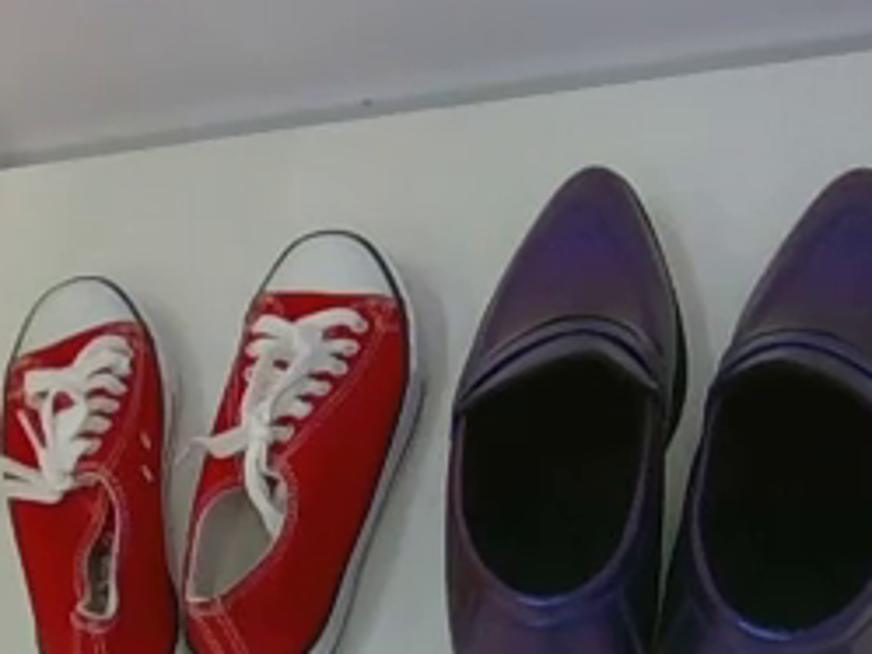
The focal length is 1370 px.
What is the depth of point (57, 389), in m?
0.650
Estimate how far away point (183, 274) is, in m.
0.749
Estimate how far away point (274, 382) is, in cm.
60.8
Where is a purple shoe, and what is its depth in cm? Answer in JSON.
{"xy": [576, 375], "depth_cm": 52.5}
